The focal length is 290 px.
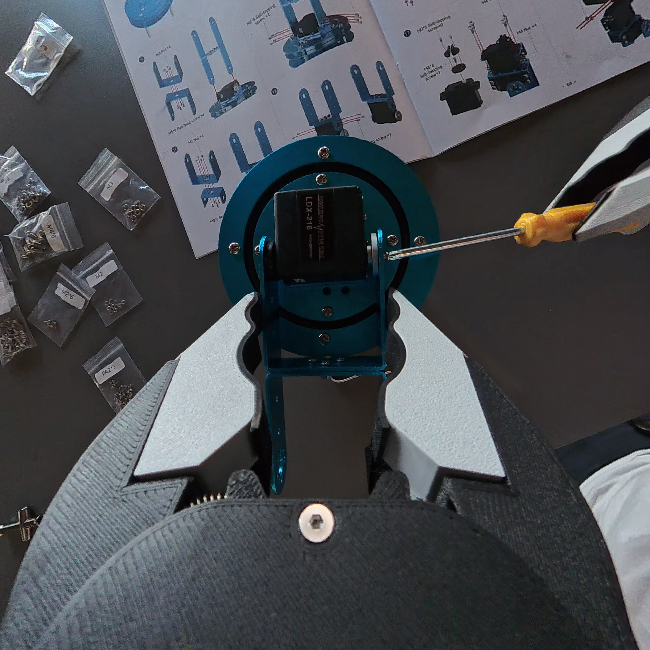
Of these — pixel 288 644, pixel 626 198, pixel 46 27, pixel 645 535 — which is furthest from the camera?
pixel 645 535

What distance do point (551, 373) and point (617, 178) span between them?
0.129 meters

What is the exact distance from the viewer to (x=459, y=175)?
0.221 metres

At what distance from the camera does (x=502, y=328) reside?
218mm

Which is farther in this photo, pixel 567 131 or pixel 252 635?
pixel 567 131

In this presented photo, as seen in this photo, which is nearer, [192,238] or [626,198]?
[626,198]

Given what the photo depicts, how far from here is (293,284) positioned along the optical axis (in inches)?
5.58

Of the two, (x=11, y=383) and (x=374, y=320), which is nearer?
(x=374, y=320)

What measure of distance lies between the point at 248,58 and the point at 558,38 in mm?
233

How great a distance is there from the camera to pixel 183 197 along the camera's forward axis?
0.805 feet

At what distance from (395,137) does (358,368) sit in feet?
0.603

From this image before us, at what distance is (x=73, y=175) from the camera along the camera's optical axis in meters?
0.256

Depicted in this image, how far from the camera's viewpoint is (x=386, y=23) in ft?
0.733

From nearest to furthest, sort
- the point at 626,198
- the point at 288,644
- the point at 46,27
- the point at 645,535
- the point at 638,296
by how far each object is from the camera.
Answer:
the point at 288,644
the point at 626,198
the point at 638,296
the point at 46,27
the point at 645,535

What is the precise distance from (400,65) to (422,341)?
24.2 centimetres

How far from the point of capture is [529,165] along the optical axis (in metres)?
0.215

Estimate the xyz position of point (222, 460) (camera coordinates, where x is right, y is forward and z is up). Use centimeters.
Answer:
(-2.3, 6.7, -3.1)

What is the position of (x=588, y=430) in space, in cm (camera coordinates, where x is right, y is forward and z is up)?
(19.1, 21.2, -7.6)

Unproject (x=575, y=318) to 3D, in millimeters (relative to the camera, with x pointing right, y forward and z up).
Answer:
(182, 212, 5)

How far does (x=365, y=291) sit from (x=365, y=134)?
14.2 cm

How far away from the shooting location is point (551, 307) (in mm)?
214

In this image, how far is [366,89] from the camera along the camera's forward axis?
0.217 metres

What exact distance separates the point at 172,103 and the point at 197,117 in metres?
0.026
